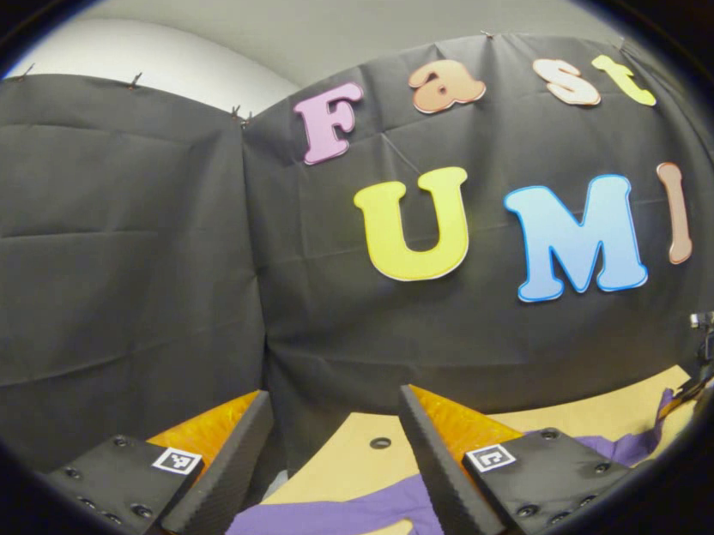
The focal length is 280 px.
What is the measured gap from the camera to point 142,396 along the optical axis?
0.571 metres

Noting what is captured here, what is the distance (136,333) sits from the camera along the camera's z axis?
0.630 m

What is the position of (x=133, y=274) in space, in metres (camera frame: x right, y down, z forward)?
(-0.708, 0.027, 0.662)

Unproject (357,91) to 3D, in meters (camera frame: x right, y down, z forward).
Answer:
(0.019, -0.881, 0.978)

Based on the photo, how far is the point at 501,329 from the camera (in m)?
0.694

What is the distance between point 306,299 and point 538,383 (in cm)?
90.9

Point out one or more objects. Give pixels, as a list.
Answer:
- purple sleeve strip [319, 520]
- black cloth wall [96, 253]

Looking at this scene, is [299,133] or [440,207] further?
[299,133]

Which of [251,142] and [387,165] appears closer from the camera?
[387,165]

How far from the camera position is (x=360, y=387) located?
0.950m

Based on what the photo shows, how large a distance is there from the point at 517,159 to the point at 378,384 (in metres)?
0.970

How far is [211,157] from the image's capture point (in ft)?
3.471

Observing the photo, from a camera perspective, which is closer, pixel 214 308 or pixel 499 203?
pixel 499 203

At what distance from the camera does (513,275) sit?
68.4cm

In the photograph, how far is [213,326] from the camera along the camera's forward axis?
948 millimetres

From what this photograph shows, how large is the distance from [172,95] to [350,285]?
1.261 meters

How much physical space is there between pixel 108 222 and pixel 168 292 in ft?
1.161

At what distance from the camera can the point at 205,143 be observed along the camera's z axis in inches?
40.04
